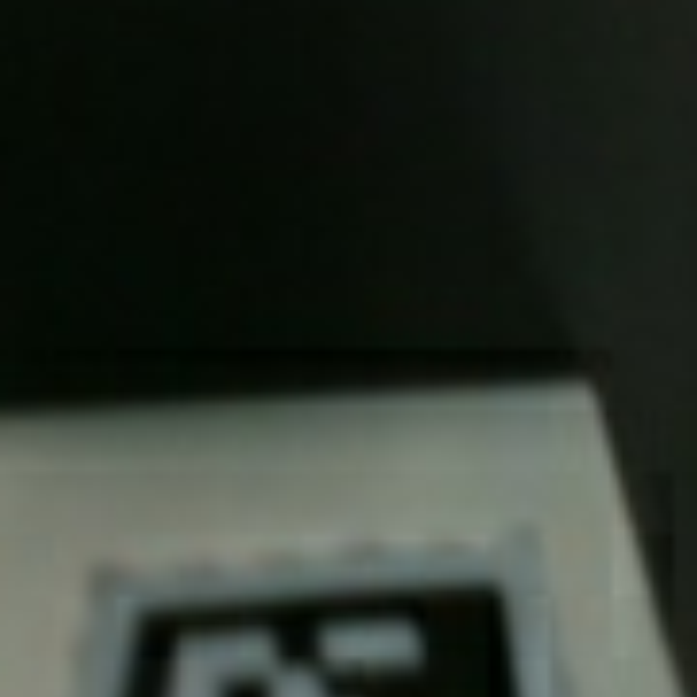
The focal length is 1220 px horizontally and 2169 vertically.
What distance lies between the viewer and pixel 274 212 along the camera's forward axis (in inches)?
3.28

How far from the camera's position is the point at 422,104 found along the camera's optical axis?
0.082 metres

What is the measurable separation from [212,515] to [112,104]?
0.017 m

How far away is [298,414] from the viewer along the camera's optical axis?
8.4 centimetres

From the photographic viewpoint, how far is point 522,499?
0.250 feet

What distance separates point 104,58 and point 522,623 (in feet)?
0.114

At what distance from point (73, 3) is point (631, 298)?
0.126 feet

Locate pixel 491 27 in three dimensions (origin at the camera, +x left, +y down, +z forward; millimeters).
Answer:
(-9, -12, 81)

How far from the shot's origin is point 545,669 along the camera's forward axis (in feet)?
0.212

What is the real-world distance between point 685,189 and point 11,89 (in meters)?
0.045

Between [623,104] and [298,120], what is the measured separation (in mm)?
22

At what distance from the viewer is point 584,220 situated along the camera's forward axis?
0.273 ft

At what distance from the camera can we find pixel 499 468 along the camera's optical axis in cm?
7.9

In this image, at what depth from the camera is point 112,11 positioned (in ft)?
0.267

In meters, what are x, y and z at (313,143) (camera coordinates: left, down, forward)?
(0.002, -0.008, 0.083)

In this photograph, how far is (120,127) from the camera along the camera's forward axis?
0.271 ft

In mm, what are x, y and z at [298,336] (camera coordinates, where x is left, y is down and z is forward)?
(3, 0, 85)

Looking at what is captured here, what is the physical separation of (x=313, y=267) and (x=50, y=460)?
1.8 cm
